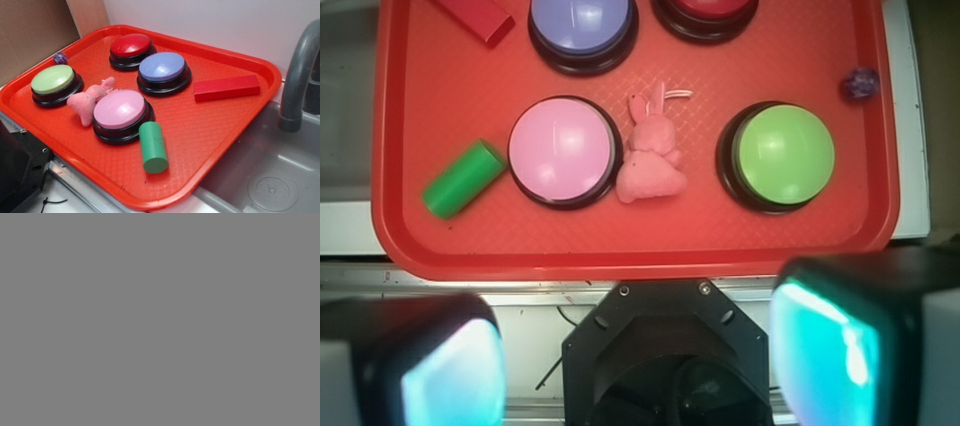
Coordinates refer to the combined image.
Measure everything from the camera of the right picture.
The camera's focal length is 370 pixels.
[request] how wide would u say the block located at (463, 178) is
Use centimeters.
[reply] 2.8
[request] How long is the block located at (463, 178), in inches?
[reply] 2.5
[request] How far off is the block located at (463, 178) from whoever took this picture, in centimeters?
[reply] 25.6
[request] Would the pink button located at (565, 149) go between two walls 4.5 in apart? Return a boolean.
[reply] true
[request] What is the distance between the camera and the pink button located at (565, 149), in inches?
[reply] 9.8
